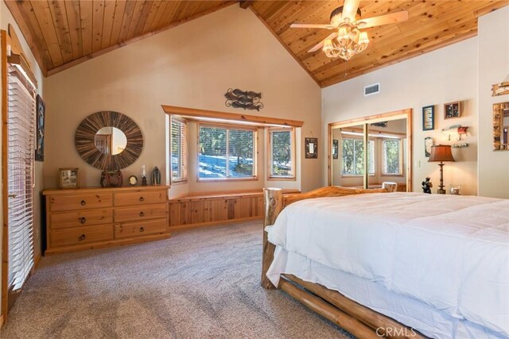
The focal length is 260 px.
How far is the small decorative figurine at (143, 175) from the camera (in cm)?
428.5
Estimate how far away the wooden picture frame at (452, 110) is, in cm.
412.5
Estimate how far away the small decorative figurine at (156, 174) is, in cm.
434.4
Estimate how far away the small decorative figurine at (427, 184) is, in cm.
428.5
